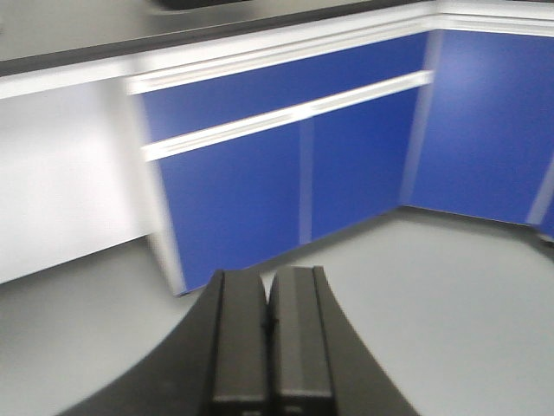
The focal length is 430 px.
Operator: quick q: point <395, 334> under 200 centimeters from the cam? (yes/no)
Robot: yes
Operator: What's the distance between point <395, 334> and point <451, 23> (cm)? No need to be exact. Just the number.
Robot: 78
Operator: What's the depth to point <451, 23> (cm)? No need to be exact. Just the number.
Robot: 104
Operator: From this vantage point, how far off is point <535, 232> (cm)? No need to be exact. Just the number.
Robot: 134
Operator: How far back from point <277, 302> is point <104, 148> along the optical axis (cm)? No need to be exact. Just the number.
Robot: 93
